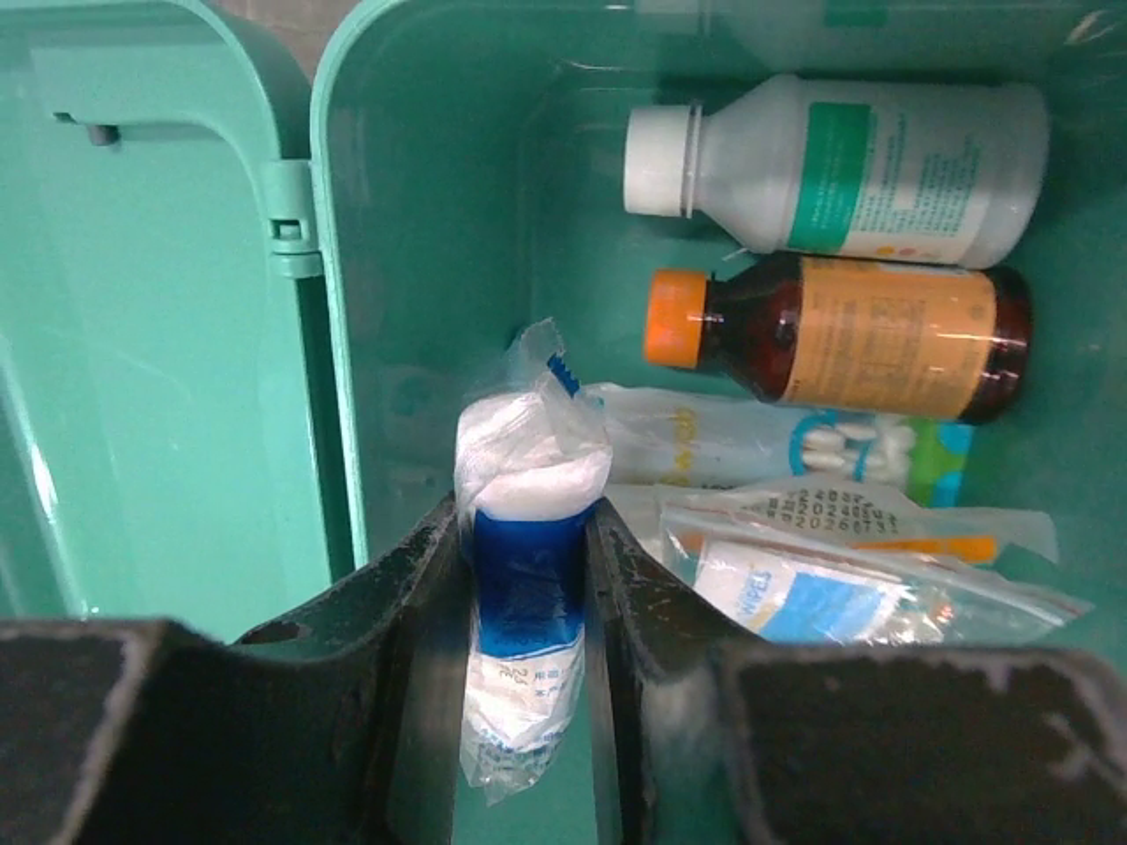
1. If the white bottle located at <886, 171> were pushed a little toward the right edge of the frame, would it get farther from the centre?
Yes
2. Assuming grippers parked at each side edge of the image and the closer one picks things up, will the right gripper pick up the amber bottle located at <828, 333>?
Yes
